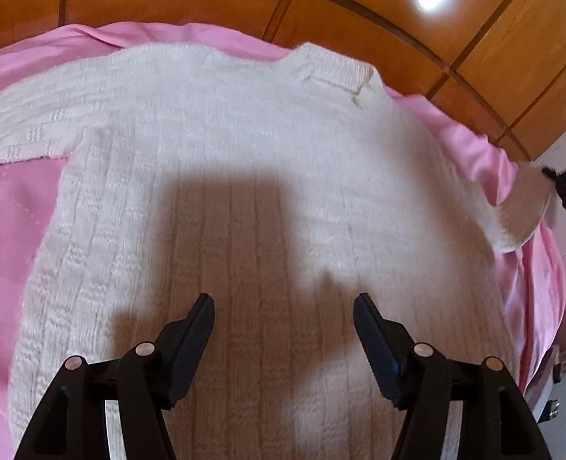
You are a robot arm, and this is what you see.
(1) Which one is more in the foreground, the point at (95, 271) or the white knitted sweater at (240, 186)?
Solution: The point at (95, 271).
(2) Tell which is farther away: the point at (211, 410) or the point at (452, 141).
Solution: The point at (452, 141).
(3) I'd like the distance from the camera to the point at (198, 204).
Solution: 0.153 meters.
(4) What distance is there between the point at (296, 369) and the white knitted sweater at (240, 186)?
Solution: 0.117 meters.
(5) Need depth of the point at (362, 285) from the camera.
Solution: 0.169 meters.
